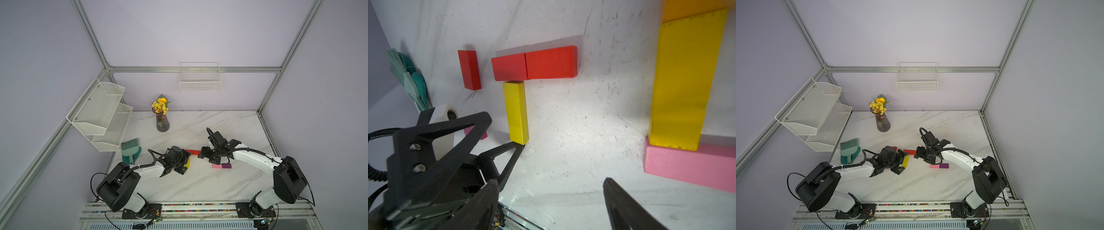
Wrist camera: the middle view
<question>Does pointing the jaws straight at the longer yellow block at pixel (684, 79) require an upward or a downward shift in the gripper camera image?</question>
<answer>Up</answer>
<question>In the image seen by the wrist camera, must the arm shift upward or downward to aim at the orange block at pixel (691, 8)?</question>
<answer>Up</answer>
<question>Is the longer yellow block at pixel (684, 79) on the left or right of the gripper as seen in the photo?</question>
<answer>Right</answer>
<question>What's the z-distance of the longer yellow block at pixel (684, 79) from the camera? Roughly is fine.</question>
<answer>9 cm</answer>
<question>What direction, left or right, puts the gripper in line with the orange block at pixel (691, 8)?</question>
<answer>Right</answer>
